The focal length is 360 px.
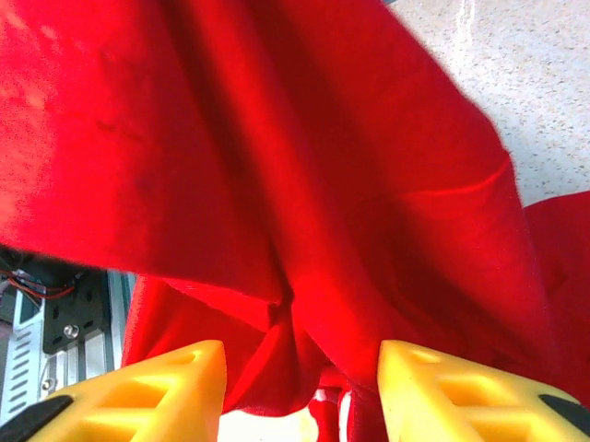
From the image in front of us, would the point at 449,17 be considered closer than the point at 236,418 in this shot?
No

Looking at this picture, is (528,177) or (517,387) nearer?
(517,387)

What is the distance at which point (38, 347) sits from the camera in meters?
0.37

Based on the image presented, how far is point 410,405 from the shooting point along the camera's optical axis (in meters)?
0.07

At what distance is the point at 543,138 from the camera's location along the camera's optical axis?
1.172ft

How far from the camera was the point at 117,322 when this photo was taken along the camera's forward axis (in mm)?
364

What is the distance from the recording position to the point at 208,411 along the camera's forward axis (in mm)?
81

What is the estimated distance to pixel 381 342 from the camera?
9.1 centimetres

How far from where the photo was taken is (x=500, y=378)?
2.69 inches

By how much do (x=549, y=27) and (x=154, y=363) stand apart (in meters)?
0.58

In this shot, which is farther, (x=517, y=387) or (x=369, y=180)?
(x=369, y=180)

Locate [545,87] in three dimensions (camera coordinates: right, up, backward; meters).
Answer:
(0.274, 0.151, -0.393)

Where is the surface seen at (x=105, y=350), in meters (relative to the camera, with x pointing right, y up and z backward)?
(-0.186, -0.123, -0.349)

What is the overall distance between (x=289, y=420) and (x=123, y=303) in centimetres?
21.5

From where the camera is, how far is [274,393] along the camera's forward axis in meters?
0.12

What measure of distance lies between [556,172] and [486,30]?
0.831 feet

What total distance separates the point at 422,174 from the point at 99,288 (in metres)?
0.39

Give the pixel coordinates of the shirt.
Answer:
(276, 138)
